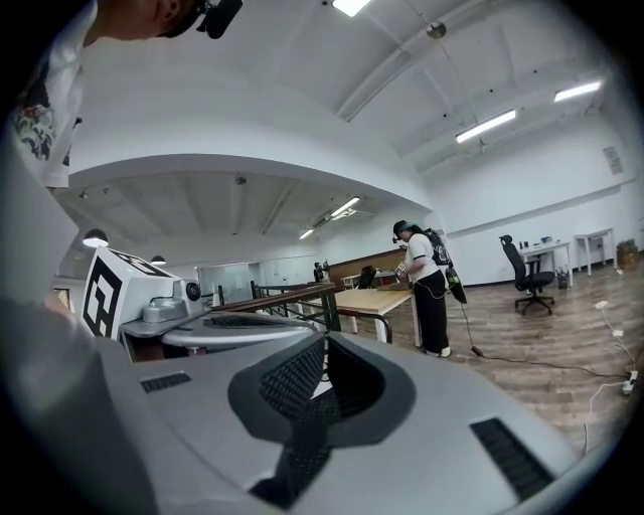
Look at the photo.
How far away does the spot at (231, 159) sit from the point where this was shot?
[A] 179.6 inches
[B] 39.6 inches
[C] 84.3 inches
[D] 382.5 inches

B

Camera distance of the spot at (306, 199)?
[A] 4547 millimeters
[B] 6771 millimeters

A

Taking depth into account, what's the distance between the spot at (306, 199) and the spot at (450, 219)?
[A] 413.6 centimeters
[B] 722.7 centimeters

A

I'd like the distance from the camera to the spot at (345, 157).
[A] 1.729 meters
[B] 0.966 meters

A

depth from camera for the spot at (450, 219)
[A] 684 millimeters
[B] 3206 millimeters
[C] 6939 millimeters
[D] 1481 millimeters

B

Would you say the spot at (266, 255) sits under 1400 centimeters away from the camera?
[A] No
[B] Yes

B

